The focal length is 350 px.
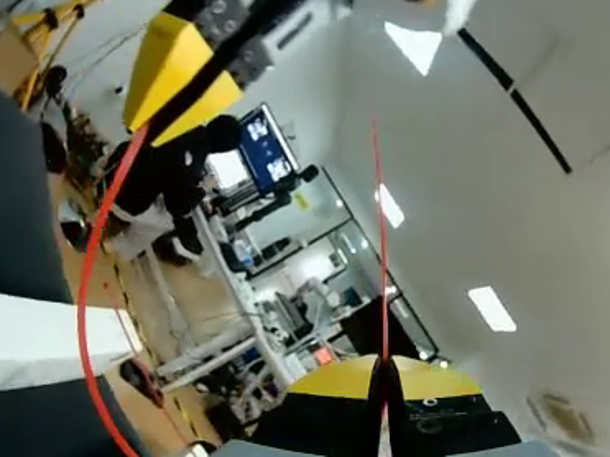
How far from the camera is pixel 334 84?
4.125 meters

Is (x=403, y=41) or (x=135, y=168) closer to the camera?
(x=135, y=168)

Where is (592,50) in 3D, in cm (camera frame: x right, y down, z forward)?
(121.7, -79.5, 97.5)

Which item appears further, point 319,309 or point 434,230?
point 434,230

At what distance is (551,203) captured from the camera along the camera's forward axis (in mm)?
1788

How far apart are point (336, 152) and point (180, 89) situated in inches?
241.88

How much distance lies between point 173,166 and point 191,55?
5.654 ft

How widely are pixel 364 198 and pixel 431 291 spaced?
6.428ft

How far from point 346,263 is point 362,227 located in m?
0.709

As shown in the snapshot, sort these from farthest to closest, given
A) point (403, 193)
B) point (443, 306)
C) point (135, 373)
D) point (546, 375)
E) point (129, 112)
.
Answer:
1. point (443, 306)
2. point (403, 193)
3. point (546, 375)
4. point (135, 373)
5. point (129, 112)

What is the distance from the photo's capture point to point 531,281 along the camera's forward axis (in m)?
2.401

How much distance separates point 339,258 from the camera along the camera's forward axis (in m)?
6.176

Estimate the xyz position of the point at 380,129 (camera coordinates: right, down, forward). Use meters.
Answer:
(0.841, -1.139, 3.783)

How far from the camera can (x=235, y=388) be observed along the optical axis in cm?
272.1

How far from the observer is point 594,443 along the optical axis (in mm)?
2282

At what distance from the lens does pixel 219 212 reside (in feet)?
7.066

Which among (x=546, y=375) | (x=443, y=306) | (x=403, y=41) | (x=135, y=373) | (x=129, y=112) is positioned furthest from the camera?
(x=443, y=306)

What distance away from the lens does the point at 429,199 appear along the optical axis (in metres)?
3.540

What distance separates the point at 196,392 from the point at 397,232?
382.8 cm

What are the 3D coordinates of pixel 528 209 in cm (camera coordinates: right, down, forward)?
(153.6, -11.9, 204.3)

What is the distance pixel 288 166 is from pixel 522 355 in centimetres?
321.2

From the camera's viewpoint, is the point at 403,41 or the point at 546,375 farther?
the point at 546,375

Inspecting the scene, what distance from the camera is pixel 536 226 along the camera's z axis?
2.033 m
